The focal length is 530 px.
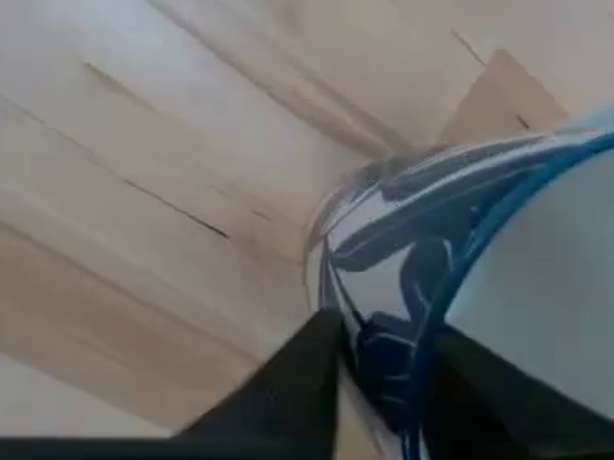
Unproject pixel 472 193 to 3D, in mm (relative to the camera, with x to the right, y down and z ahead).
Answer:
(28, -6, 90)

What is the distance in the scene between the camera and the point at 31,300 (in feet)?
0.51

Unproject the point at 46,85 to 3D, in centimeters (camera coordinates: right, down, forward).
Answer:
(-7.3, -4.0, 15.1)

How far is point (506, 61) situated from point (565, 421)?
15.9 centimetres

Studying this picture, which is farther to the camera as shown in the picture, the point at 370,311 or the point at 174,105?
the point at 174,105

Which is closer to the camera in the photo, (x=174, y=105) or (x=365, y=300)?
(x=365, y=300)

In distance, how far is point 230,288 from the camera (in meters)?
0.17

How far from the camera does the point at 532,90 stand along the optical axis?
0.639 ft

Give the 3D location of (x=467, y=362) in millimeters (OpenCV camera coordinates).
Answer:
(24, 20, 78)

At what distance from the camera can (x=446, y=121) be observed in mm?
186

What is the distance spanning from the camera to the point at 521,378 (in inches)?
2.81

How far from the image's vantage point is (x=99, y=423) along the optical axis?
0.17 m

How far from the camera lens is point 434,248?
0.289 ft

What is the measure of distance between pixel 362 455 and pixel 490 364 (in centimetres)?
14.5

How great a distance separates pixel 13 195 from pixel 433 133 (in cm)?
13.4

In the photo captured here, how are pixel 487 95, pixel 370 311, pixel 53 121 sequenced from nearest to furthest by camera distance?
pixel 370 311, pixel 53 121, pixel 487 95

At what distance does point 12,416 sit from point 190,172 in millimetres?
91

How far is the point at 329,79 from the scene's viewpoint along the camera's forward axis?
172mm

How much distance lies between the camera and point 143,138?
6.27 inches

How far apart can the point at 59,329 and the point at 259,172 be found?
0.08 m

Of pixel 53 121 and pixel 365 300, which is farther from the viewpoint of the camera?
pixel 53 121

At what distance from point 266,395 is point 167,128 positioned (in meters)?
0.11

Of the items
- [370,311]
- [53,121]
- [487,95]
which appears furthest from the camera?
[487,95]
